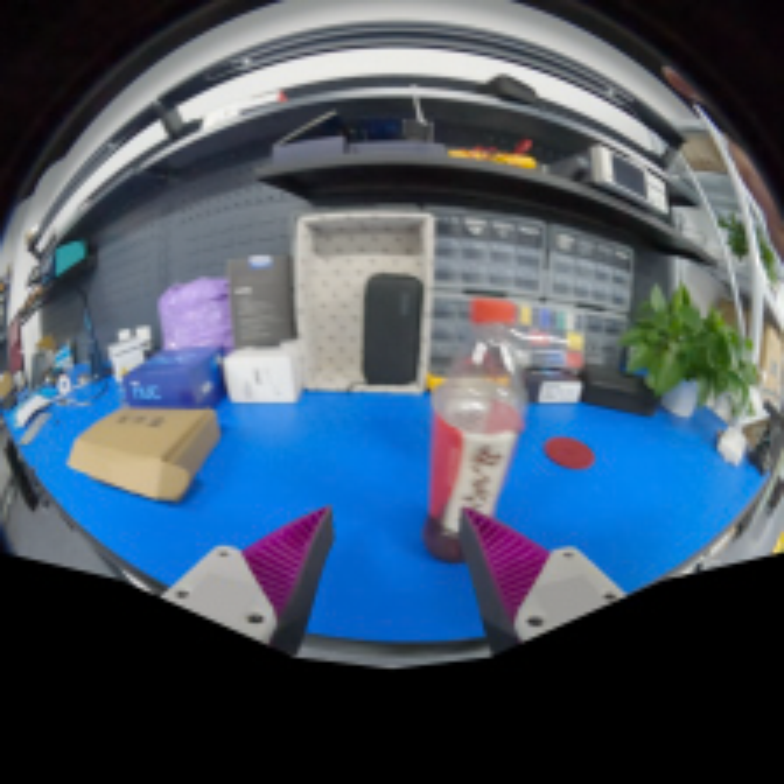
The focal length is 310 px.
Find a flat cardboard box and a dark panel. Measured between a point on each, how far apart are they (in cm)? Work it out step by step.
Flat cardboard box: pixel (145, 449), depth ≈ 28.0 cm
Dark panel: pixel (369, 302), depth ≈ 54.4 cm
Offset in the image plane ≈ 35.5 cm
Depth offset = 54.4 − 28.0 = 26.4 cm
Distance = √(offset in the image plane² + depth offset²) = √(35.5² + 26.4²) = 44.2 cm
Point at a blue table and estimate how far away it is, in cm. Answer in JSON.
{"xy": [316, 474], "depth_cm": 37.6}
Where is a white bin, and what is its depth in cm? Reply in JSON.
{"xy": [257, 369], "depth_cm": 53.8}
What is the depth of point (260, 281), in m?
0.56
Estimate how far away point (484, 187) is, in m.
0.54
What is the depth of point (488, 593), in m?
0.08
